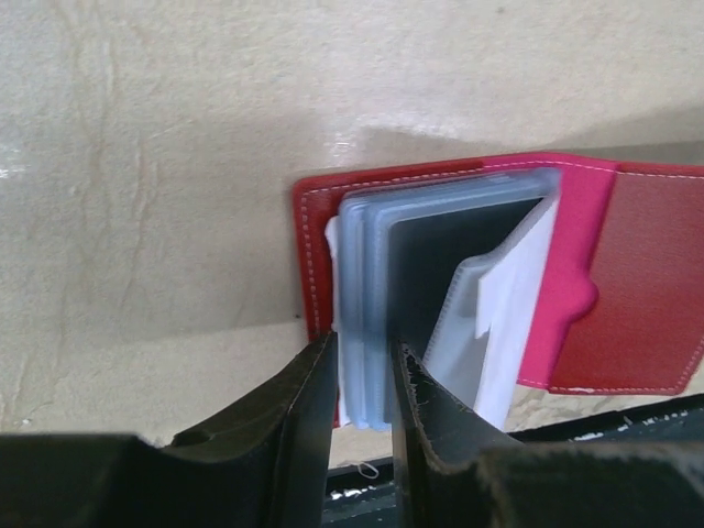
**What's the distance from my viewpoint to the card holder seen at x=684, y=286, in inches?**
6.1 inches

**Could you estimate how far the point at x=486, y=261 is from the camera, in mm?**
112 millimeters

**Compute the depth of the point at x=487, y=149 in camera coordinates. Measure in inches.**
5.5 inches

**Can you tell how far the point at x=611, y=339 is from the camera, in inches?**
6.7 inches

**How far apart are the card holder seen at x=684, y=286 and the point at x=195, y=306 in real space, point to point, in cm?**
16.3 centimeters

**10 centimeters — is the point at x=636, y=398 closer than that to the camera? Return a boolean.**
false

